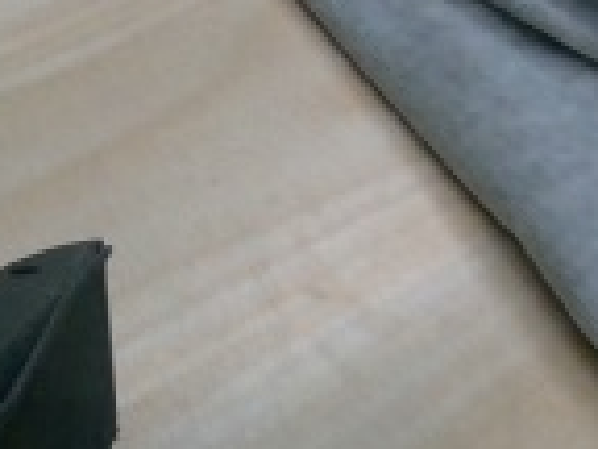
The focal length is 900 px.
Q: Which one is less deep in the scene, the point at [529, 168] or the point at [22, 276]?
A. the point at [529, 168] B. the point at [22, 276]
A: B.
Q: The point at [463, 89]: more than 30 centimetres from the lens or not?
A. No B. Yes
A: A.
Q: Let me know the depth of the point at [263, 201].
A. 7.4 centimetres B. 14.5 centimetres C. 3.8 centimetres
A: B.
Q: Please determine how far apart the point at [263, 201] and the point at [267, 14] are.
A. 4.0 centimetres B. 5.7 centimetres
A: A.
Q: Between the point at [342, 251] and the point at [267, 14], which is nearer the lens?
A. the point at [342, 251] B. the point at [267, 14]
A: A.
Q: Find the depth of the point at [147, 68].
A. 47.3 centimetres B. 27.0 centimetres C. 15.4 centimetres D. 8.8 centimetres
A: C.
